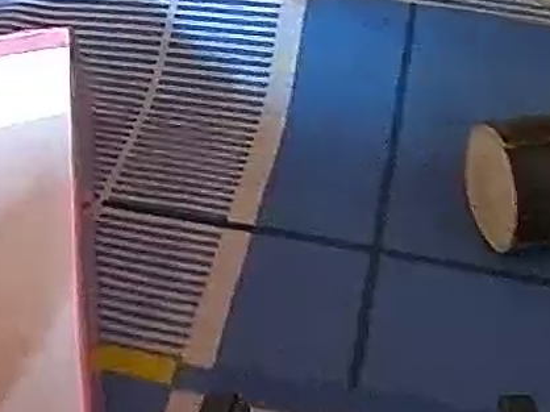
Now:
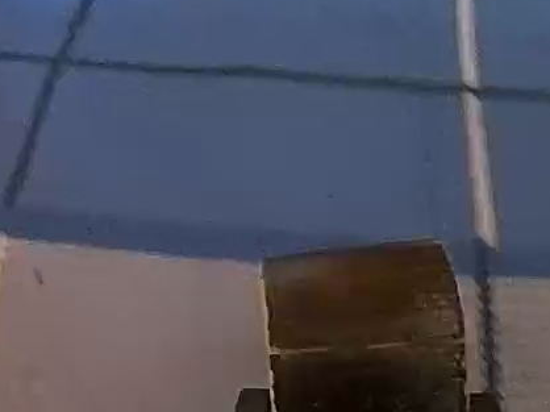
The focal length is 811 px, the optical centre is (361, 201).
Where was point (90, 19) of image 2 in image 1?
[391, 208]
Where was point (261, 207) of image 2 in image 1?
out of view
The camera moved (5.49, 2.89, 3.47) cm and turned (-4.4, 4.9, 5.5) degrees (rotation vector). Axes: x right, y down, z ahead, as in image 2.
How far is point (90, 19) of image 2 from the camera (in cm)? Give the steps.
In image 1: (391, 208)
Lens distortion: too large to triangulate
Depth by eye ≈ 18.3 cm
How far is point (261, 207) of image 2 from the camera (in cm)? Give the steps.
In image 1: out of view, so can't triangulate
Depth by eye ≈ 15.3 cm
